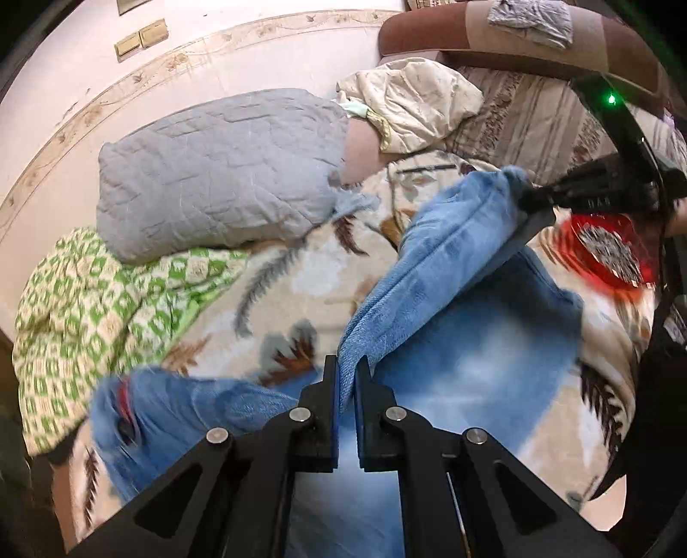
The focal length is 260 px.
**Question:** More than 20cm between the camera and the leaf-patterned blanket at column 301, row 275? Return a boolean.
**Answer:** true

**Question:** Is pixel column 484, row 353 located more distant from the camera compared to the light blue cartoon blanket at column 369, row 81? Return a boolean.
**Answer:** The camera can't see the light blue cartoon blanket from here.

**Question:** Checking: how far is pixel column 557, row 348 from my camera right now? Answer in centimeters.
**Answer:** 21cm

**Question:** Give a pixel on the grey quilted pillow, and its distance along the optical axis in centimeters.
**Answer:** column 223, row 172, 41cm

